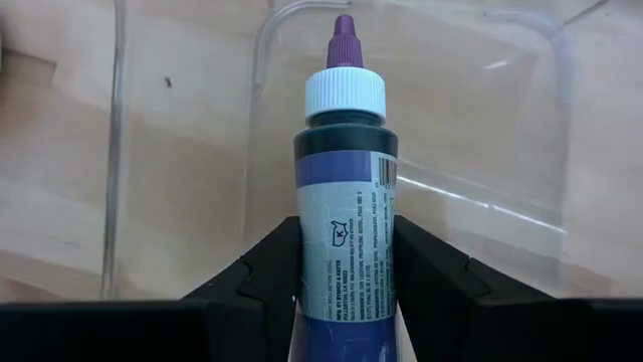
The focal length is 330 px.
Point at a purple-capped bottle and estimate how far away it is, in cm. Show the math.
Position in the image: (347, 147)
Opposite edges: (296, 188), (394, 188)
Apparent span = 394 − 296 = 98 px
True span ≈ 2.9 cm
Depth = focal length × true span / apparent span = 330 × 2.9 / 98 = 9.8 cm
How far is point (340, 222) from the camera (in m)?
0.088
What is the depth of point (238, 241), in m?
0.151
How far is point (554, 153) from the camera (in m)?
0.152
